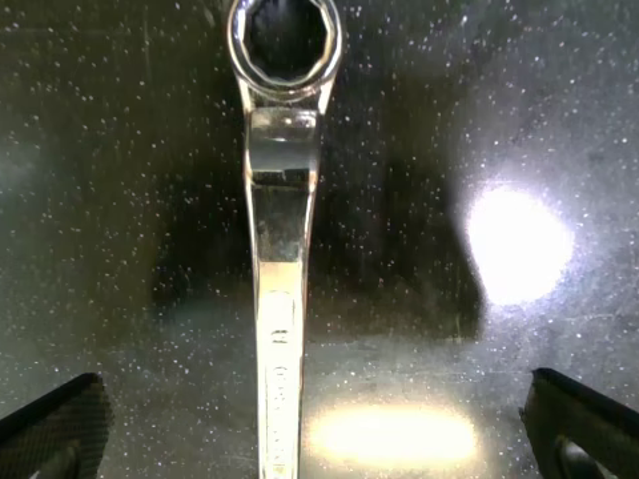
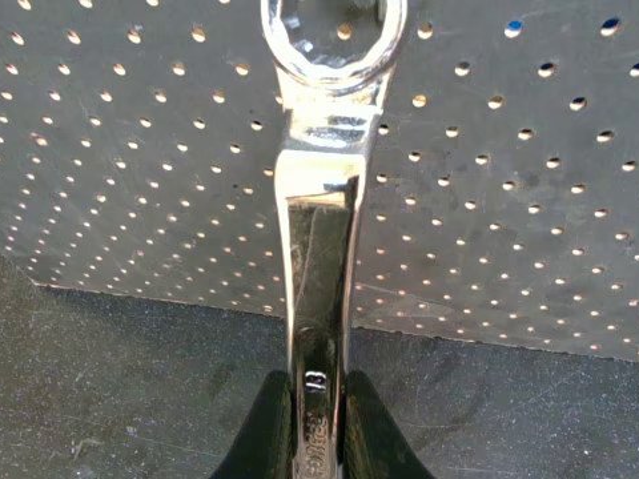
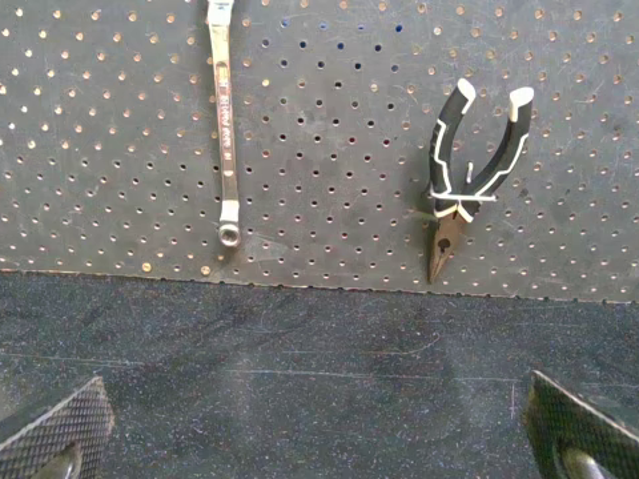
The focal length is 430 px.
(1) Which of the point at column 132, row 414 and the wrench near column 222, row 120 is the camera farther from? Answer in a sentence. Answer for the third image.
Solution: Given the point at column 132, row 414 and the wrench near column 222, row 120, the farther one from the lens is the wrench near column 222, row 120.
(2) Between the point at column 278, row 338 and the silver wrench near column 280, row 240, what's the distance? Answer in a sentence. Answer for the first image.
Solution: Going straight from the point at column 278, row 338 to the silver wrench near column 280, row 240 covers 2.6 cm.
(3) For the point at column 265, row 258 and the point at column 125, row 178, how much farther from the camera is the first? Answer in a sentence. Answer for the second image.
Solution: The depth offset of the point at column 265, row 258 relative to the point at column 125, row 178 is 3.4 cm.
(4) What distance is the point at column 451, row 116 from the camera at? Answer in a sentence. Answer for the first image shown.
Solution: From the lens, the point at column 451, row 116 is about 9.6 cm away.
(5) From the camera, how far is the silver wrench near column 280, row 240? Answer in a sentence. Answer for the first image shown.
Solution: The silver wrench near column 280, row 240 appears at a camera distance of 9.5 cm.
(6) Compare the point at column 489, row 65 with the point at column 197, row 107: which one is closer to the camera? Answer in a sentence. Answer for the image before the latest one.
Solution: The point at column 489, row 65 and the point at column 197, row 107 differ in depth, and the closer of them is the point at column 489, row 65.
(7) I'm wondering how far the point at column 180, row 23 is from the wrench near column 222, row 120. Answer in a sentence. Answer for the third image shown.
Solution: The wrench near column 222, row 120 and the point at column 180, row 23 are 6.9 cm apart.
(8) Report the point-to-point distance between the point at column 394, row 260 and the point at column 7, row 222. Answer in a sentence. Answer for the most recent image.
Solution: A straight line from the point at column 394, row 260 to the point at column 7, row 222 would be 33.0 cm long.
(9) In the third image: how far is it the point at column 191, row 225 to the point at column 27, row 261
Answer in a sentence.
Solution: The point at column 191, row 225 and the point at column 27, row 261 sit about 15.6 cm from each other.
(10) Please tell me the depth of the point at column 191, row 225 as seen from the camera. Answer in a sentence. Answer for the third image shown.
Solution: Judging by eye, the point at column 191, row 225 is 35.4 cm from the camera.
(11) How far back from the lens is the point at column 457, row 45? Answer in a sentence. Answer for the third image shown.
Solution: The distance between the camera and the point at column 457, row 45 comes out to 29.4 cm.
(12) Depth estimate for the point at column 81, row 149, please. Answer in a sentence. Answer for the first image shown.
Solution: The image puts the point at column 81, row 149 at a depth of 9.7 cm.
